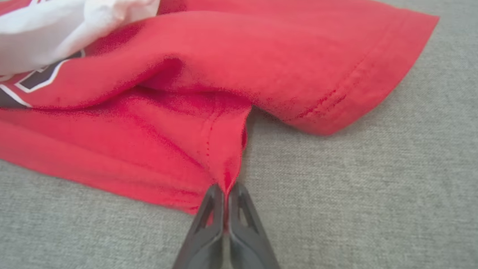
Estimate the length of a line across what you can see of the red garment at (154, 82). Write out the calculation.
Real size: about 8.3 cm
Endpoints: (149, 201), (157, 16)
Apparent size = sqrt((157 - 149)^2 + (201 - 16)^2) = 185 px
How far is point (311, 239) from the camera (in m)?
0.09
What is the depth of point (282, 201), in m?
0.10
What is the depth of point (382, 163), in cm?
11.0
